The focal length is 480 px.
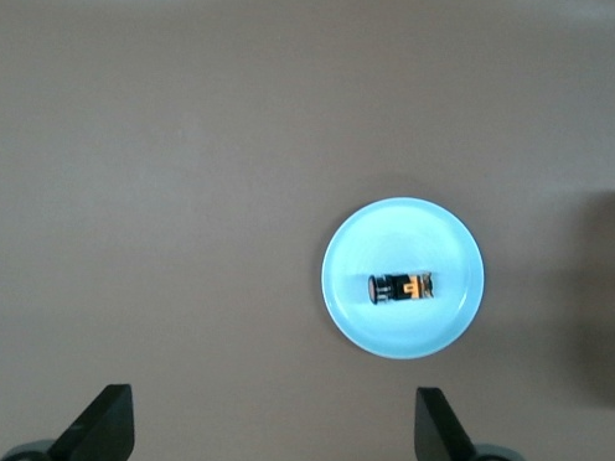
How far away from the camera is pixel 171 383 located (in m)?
0.586

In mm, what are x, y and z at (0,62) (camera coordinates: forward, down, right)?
(589, -209, -381)

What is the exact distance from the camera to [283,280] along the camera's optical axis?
1.900ft

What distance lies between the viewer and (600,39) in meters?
0.561

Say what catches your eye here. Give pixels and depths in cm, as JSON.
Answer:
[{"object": "orange switch", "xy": [402, 288], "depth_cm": 53.5}]

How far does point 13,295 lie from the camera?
592mm

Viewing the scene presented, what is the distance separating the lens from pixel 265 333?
1.905 feet

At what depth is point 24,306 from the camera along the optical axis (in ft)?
1.941

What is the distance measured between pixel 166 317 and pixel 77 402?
0.156 m

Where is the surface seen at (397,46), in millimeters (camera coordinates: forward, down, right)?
(570, -219, 107)

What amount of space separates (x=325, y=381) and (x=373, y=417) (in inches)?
2.85

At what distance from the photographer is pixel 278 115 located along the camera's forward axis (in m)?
0.577

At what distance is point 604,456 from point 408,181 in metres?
0.401

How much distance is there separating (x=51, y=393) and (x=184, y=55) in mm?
449

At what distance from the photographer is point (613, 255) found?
0.563 m
